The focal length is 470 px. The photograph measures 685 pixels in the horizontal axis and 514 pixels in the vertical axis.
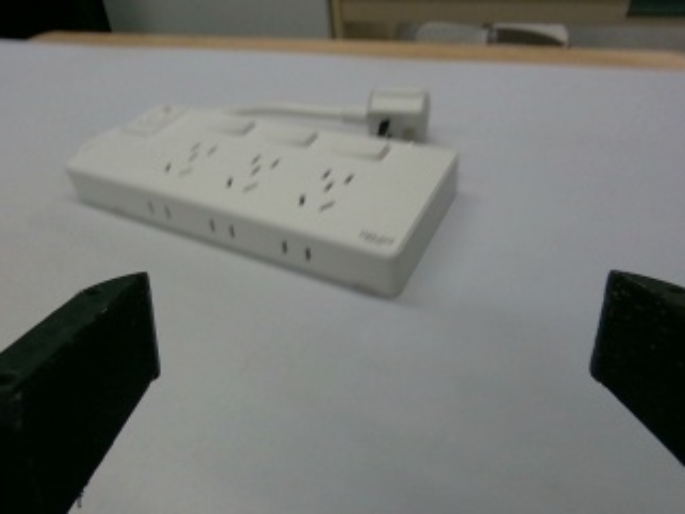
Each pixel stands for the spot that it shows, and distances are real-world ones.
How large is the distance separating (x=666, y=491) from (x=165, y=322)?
0.189 m

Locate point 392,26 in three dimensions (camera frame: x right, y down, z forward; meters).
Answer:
(0.180, -0.828, 1.672)

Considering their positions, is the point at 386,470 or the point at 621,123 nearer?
the point at 386,470

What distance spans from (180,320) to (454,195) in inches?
5.98

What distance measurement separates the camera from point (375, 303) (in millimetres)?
201

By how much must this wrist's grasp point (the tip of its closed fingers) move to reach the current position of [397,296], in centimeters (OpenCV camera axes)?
(1.8, 1.1, 9.0)

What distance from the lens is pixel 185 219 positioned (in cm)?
24.0

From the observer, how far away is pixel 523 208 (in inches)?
9.40

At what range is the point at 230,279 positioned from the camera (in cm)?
22.0

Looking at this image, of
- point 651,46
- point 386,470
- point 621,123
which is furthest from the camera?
point 651,46

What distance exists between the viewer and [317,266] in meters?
0.212

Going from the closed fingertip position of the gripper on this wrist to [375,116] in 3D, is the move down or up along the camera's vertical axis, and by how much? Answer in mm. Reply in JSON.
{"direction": "up", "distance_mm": 89}

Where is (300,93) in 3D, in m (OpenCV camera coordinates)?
(-0.033, -0.130, 0.369)

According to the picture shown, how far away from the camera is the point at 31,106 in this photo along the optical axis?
1.348 ft

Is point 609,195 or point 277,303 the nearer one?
point 277,303

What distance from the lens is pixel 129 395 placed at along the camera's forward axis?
3.16 inches

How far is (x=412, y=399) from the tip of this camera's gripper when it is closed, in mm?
72

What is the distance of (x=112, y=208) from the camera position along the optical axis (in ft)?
0.880

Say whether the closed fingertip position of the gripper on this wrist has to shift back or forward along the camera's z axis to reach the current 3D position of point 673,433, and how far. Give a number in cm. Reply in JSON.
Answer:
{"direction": "back", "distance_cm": 3.4}

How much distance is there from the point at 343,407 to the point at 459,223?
0.115m

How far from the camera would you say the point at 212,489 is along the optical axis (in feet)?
0.487

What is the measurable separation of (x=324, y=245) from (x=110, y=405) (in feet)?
0.441

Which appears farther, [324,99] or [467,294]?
[324,99]

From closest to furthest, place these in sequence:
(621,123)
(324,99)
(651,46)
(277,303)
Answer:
1. (277,303)
2. (621,123)
3. (324,99)
4. (651,46)

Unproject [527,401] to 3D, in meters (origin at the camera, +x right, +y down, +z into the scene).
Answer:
(0.064, 0.050, 0.162)

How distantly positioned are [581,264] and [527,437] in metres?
0.090

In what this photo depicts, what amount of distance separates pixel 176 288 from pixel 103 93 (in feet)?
0.942
